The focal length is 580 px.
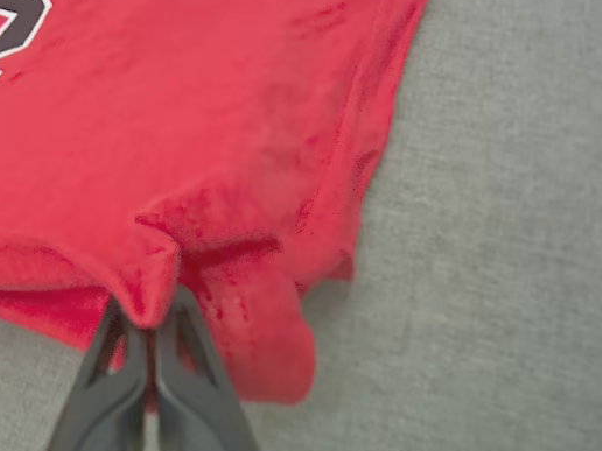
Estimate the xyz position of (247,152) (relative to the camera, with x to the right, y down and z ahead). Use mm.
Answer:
(-17, -23, 183)

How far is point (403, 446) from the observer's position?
152mm

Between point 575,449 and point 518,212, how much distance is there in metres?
0.07

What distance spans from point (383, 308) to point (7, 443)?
113 millimetres

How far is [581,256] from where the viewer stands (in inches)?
7.38

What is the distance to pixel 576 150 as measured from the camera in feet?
0.69

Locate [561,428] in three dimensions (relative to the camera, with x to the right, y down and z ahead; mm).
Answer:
(63, 51, 160)

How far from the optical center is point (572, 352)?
17.1cm

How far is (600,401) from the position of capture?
0.16 meters

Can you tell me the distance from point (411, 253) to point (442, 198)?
2.3 cm

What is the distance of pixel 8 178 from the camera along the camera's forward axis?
17.7 cm

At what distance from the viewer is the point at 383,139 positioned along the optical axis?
0.20 metres

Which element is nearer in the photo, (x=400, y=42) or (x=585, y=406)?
(x=585, y=406)

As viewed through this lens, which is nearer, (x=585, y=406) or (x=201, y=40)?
(x=585, y=406)

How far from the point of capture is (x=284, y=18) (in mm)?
229

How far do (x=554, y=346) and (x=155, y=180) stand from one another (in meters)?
0.12

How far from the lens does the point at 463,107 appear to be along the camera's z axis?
0.22 metres

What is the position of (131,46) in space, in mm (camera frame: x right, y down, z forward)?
(-65, -70, 218)

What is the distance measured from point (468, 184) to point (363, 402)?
7.9 cm

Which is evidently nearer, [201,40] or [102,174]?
[102,174]

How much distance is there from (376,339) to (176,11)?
15.1 cm
